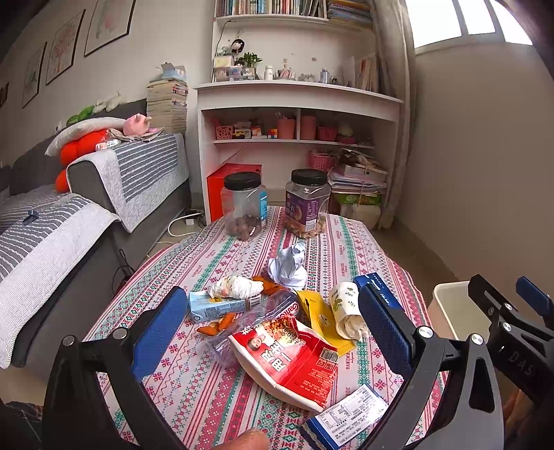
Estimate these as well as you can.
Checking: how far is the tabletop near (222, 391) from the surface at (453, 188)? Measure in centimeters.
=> 102.7
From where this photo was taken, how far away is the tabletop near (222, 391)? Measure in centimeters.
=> 21.7
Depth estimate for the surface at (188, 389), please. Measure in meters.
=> 0.211
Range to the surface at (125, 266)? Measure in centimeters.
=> 66.7
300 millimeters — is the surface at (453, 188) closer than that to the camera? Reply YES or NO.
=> NO
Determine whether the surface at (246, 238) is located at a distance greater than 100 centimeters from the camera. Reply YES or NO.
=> NO
